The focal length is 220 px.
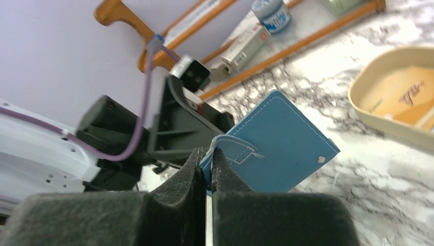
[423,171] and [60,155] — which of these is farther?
[60,155]

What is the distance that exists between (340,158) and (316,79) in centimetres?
15.8

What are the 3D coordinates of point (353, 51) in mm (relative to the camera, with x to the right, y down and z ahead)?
(225, -122, 366)

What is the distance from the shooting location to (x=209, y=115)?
315 millimetres

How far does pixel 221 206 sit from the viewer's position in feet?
0.106

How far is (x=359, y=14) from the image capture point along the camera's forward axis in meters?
0.372

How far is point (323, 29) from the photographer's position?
406 mm

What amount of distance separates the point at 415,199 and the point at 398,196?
1.3 cm

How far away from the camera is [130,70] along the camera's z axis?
667mm

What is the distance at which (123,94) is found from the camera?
2.245ft

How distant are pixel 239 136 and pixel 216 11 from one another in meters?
0.357

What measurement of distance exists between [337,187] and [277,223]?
0.287m

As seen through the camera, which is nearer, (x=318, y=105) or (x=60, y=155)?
(x=60, y=155)

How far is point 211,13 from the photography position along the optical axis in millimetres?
435

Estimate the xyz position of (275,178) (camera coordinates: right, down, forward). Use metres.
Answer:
(0.042, 0.039, 0.162)

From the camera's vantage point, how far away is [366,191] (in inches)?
9.87

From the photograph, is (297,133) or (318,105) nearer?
(297,133)
